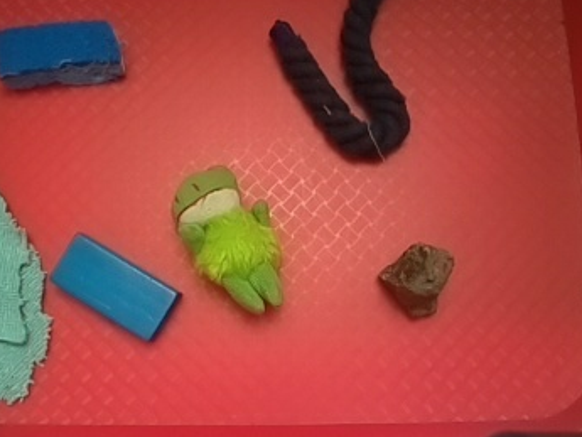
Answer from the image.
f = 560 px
If I'm looking through this camera, how far away is the smooth blue block near x=115, y=287? Measure in cm. Round it. Digits only. 30
please estimate depth for the brown rock near x=415, y=279
Measure in cm. Round it. Digits only. 30
For this image, is the green plush toy near x=228, y=237 less than 20 cm away from the camera? Yes or no? No.
camera to the blue sponge near x=59, y=53 distance pls
Measure in cm. Round it. Digits only. 31
Tell me the distance between the camera and the point at x=86, y=100. Measure in cm. Round it. Digits only. 33
